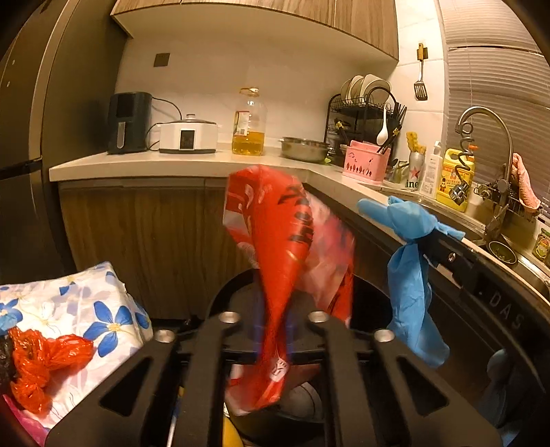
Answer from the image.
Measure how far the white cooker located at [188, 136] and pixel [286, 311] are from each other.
~0.855 m
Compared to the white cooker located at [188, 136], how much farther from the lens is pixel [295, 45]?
It's 0.178 m farther away.
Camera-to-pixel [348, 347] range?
Somewhere near 0.062 m.
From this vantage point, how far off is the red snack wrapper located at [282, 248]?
The depth is 0.097 m.
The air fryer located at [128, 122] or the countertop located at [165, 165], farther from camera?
My answer is the air fryer.
